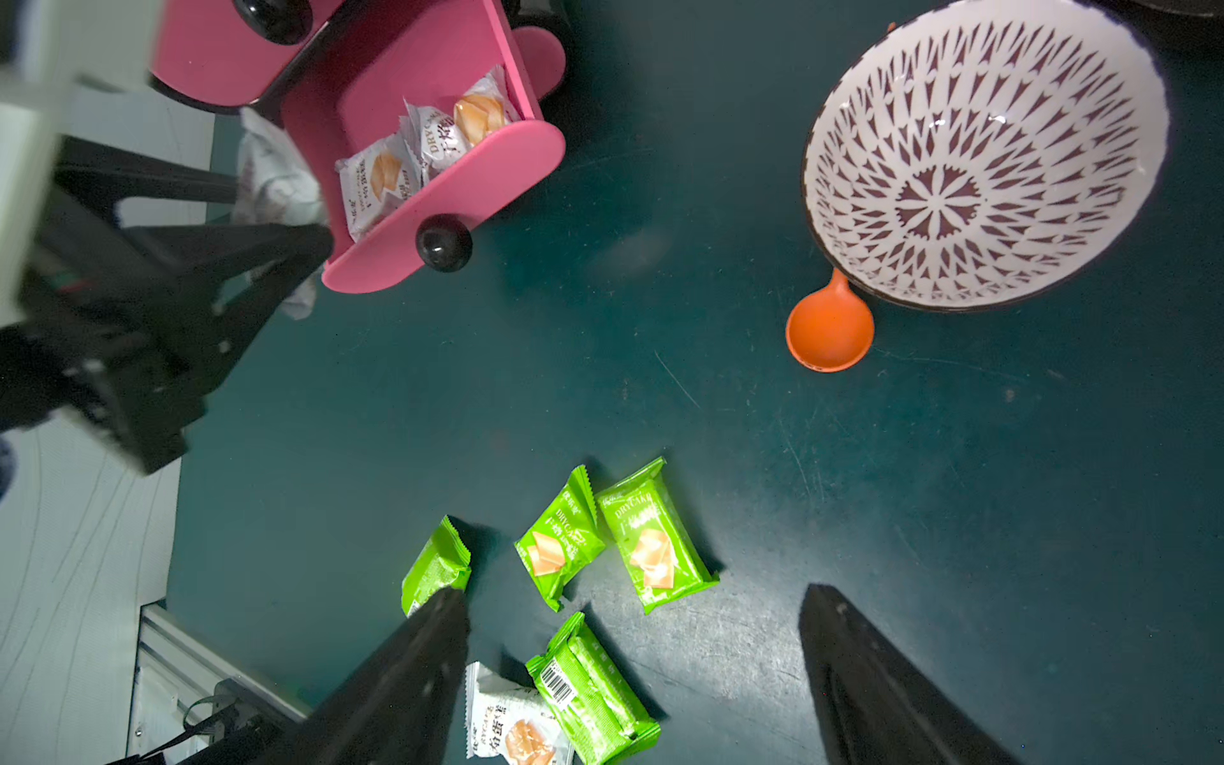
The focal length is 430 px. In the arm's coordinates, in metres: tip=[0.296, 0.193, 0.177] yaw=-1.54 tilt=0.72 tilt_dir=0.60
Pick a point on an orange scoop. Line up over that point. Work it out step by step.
Orange scoop: pixel (830, 325)
Spot straight below the gripper: (749, 504)
Gap right in the image ≈ 0.046 m
Gap up in the image ≈ 0.093 m
Image right, in the arm's axes = (cos(yaw), sin(yaw)) = (cos(-1.54), sin(-1.54)) = (0.031, -1.000)
Image up, in the arm's axes = (-sin(yaw), cos(yaw)) = (1.000, 0.031)
Move = gap right × image right + gap up × image up = 0.046 × (0.031, -1.000) + 0.093 × (1.000, 0.031) = (0.094, -0.043) m
New position = tip + move = (0.296, 0.193) + (0.094, -0.043) = (0.390, 0.150) m
Length of the move = √(0.094² + (-0.043)²) = 0.103 m
Already lined up (within 0.02 m)? 0.103 ≥ 0.02, so no
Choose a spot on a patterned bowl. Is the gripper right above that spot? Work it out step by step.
Patterned bowl: pixel (983, 157)
Spot straight below the gripper: (749, 504)
Gap right in the image ≈ 0.113 m
Gap up in the image ≈ 0.156 m
Image right, in the arm's axes = (cos(yaw), sin(yaw)) = (cos(-1.54), sin(-1.54)) = (0.031, -1.000)
Image up, in the arm's axes = (-sin(yaw), cos(yaw)) = (1.000, 0.031)
Move = gap right × image right + gap up × image up = 0.113 × (0.031, -1.000) + 0.156 × (1.000, 0.031) = (0.160, -0.108) m
New position = tip + move = (0.296, 0.193) + (0.160, -0.108) = (0.456, 0.085) m
Length of the move = √(0.160² + (-0.108)²) = 0.193 m
Lined up (within 0.02 m)? 0.193 ≥ 0.02, so no
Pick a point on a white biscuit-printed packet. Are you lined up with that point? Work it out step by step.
White biscuit-printed packet: pixel (512, 723)
Spot straight below the gripper: (749, 504)
Gap right in the image ≈ -0.153 m
Gap up in the image ≈ -0.141 m
Image right, in the arm's axes = (cos(yaw), sin(yaw)) = (cos(-1.54), sin(-1.54)) = (0.031, -1.000)
Image up, in the arm's axes = (-sin(yaw), cos(yaw)) = (1.000, 0.031)
Move = gap right × image right + gap up × image up = -0.153 × (0.031, -1.000) + (-0.141) × (1.000, 0.031) = (-0.146, 0.149) m
New position = tip + move = (0.296, 0.193) + (-0.146, 0.149) = (0.150, 0.342) m
Length of the move = √((-0.146)² + 0.149²) = 0.209 m
Lined up (within 0.02 m)? 0.209 ≥ 0.02, so no
